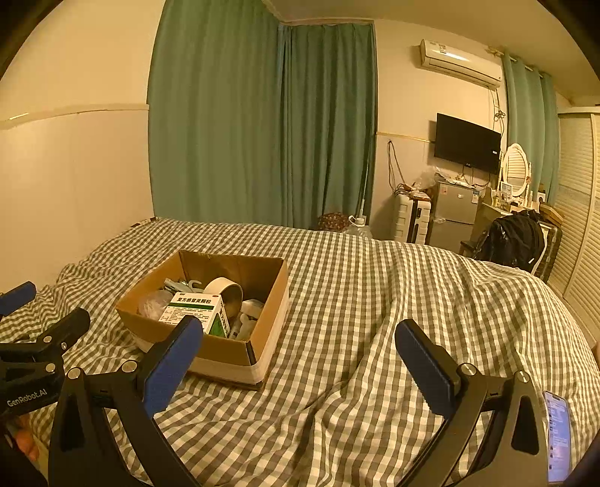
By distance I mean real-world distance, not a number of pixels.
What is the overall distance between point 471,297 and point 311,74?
7.892 ft

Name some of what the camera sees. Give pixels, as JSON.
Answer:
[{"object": "white wall-mounted air conditioner", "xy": [460, 63]}]

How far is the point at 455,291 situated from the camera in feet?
1.267

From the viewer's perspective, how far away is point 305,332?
0.366 meters

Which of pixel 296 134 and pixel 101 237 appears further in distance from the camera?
pixel 296 134

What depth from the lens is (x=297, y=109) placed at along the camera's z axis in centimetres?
202.6

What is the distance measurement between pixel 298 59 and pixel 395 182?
1.640 metres

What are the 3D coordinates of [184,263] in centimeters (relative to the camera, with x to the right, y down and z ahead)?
(-22.2, 2.3, 40.8)

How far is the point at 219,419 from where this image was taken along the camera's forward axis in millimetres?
219

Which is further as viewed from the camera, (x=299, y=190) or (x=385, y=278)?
(x=299, y=190)

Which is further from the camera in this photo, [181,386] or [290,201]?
[290,201]

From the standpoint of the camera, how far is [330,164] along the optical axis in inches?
86.40

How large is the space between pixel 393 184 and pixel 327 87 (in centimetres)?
117.5

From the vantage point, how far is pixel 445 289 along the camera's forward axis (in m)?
0.404

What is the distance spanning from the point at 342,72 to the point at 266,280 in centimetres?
230.9

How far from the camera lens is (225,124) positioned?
1.246 metres

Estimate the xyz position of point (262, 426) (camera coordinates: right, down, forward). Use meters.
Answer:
(-0.044, 0.206, 0.212)

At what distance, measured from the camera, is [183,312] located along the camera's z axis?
270mm
